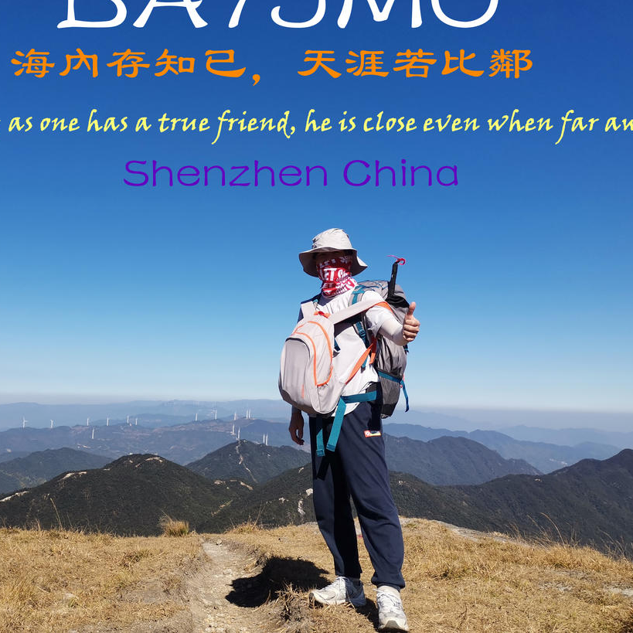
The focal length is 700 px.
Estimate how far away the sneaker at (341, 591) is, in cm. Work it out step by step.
Edges: (309, 595), (366, 598)
True size parallel to the image plane ≈ 25.7 cm
Size in the image = sqrt((366 - 309)^2 + (598 - 595)^2) = 57 px
Distance = focal length * true size / size in the image = 700 * 25.7 / 57 = 315.6 cm
